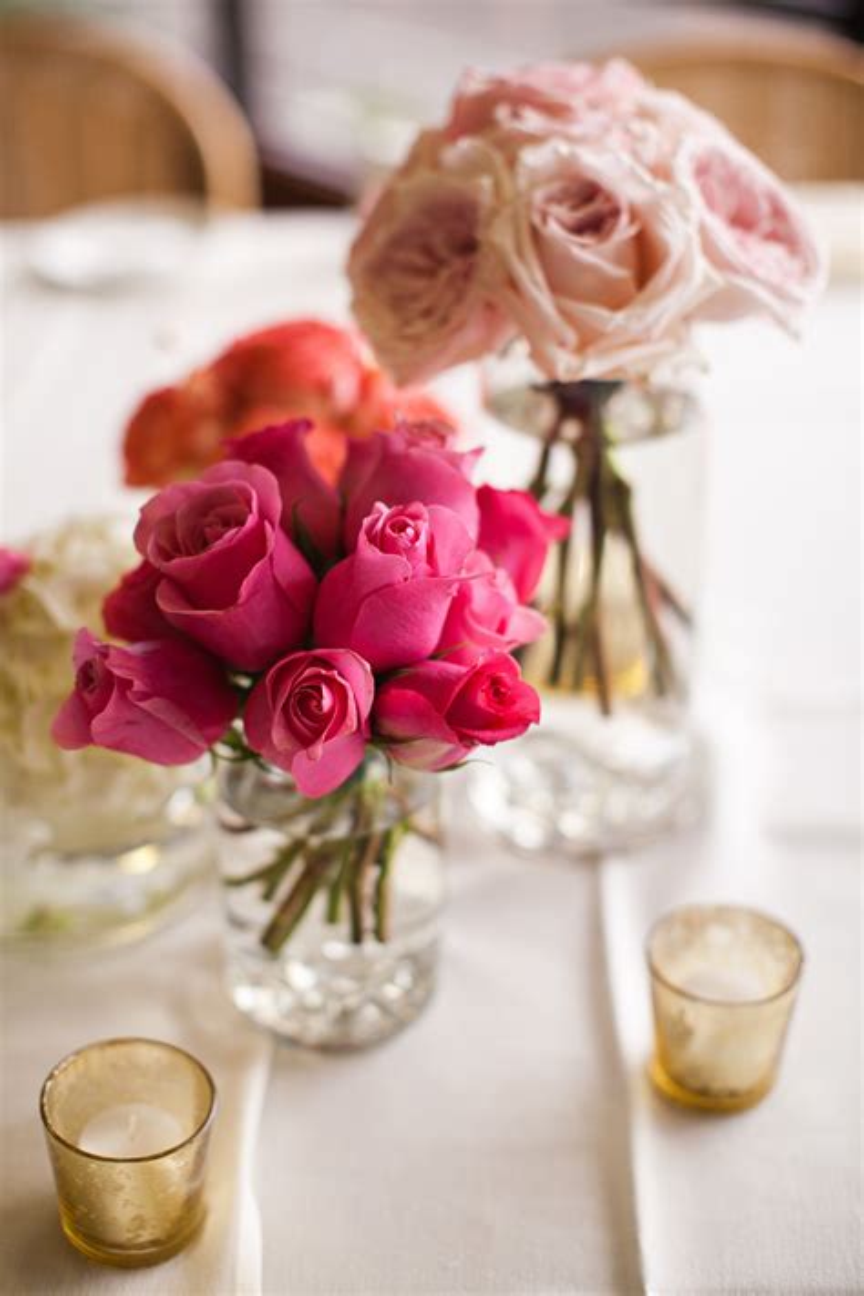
- Looking at this photo, what's the depth of the flower stem seen at column 602, row 522 (inches)? Reply in plain English.
- The flower stem seen at column 602, row 522 is at a depth of 37 inches.
- I need the width of the amber glass votive holder seen at column 128, row 1149. In inches, please. Reply in plain English.
- A gripper closing on the amber glass votive holder seen at column 128, row 1149 needs an opening of about 2 inches.
- What's the camera's distance to the blush pink rose seen at column 598, row 263 (inches)? Reply in plain English.
- The scene depth at the blush pink rose seen at column 598, row 263 is 33 inches.
- Planning a pinch grasp on the pink rose bouquet seen at column 584, row 307: how wide is it (inches)? Reply in plain English.
- Width-wise, the pink rose bouquet seen at column 584, row 307 comes in at 9 inches.
- I'd like to know the width of the blush pink rose seen at column 598, row 263. In inches, please. Reply in plain English.
- The blush pink rose seen at column 598, row 263 has a width of 3 inches.
- Along the viewing direction, how far away is the pink rose bouquet seen at column 584, row 307 (inches)? Reply in plain English.
- Relative to the camera, the pink rose bouquet seen at column 584, row 307 sits at a depth of 33 inches.
